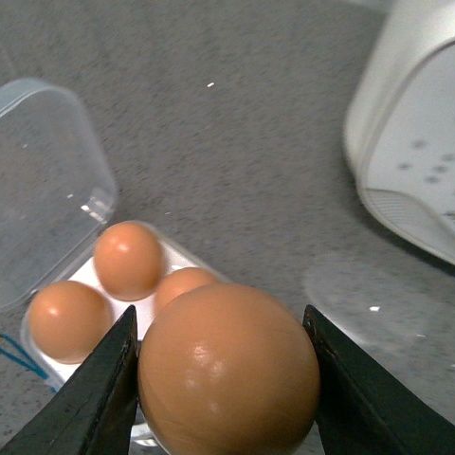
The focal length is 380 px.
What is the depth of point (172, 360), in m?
0.076
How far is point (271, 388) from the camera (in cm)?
7.1
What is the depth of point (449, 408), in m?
0.197
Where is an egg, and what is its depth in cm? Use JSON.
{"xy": [229, 369], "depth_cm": 7.1}
